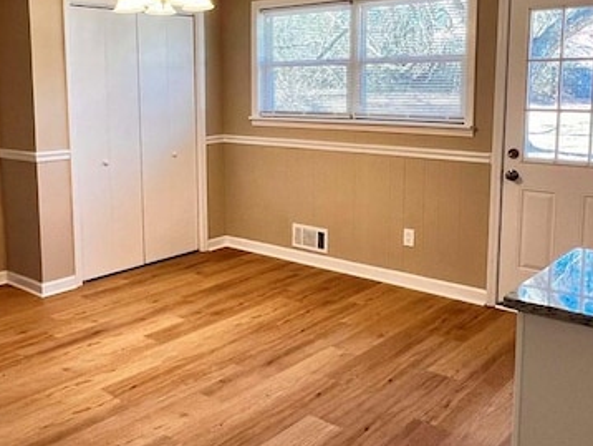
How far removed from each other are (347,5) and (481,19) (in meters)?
0.99

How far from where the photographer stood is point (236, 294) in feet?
14.2

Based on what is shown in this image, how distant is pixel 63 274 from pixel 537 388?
351 cm

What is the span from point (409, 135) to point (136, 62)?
203 cm

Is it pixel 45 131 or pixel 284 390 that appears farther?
pixel 45 131

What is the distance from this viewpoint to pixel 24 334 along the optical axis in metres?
3.59

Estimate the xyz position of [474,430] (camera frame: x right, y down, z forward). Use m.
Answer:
(0.72, 0.84, 2.75)

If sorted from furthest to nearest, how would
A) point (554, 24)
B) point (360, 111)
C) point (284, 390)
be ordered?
point (360, 111), point (554, 24), point (284, 390)

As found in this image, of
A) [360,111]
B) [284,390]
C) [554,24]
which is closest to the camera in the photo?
[284,390]

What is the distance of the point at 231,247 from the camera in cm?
546

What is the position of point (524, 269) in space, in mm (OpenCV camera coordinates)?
(1366, 266, 3980)

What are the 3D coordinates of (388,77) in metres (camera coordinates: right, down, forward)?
(0.63, -1.00, 4.31)

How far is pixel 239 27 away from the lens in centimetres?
501

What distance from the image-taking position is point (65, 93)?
4.06 metres

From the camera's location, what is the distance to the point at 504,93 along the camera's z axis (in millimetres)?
3808

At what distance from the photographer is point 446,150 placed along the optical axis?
411cm

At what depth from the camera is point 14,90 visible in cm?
403

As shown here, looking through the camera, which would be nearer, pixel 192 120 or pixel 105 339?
pixel 105 339

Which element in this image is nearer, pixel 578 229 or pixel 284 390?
pixel 284 390

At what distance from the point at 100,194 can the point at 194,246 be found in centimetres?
108

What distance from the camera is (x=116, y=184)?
4.55 meters

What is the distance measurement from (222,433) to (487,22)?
9.10 ft

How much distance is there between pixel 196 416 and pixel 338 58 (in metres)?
2.75
